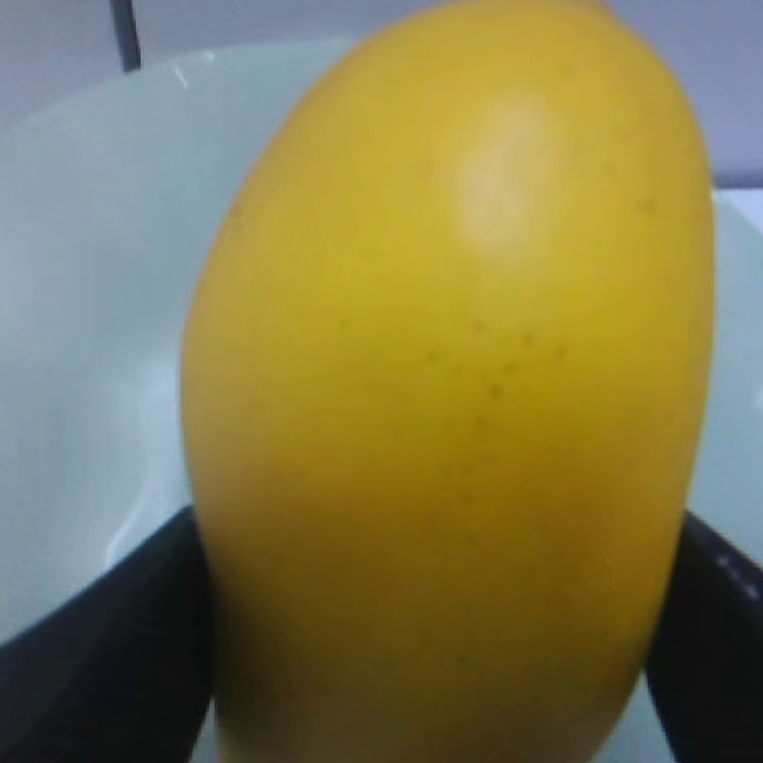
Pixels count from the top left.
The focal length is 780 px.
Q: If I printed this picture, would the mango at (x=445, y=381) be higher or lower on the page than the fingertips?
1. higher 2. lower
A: 1
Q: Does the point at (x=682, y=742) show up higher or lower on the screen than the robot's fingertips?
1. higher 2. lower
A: 2
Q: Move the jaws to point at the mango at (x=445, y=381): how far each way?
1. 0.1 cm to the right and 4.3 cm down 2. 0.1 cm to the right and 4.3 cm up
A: 2
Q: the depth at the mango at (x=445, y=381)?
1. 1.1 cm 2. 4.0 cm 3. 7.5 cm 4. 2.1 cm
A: 3
